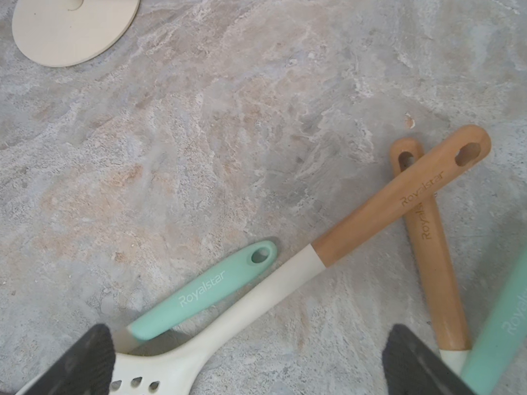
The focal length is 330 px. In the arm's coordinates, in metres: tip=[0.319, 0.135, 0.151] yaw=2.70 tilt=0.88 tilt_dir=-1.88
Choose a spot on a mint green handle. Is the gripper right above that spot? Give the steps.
Mint green handle: pixel (525, 293)
Spot straight below the gripper: (280, 318)
Gap right in the picture ≈ 0.141 m
Gap up in the picture ≈ 0.015 m
Picture right, in the arm's axes = (cos(yaw), sin(yaw)) = (cos(2.70), sin(2.70)) = (-0.904, 0.427)
Picture up, in the arm's axes = (-sin(yaw), cos(yaw)) = (-0.427, -0.904)
Move = gap right · picture right + gap up · picture up = 0.141 · (-0.904, 0.427) + 0.015 · (-0.427, -0.904) = (-0.134, 0.047) m
Target = tip + move = (0.319, 0.135) + (-0.134, 0.047) = (0.185, 0.182) m
Length of the move = √((-0.134)² + 0.047²) = 0.142 m
Lined up (within 0.02 m)? 0.142 ≥ 0.02, so no
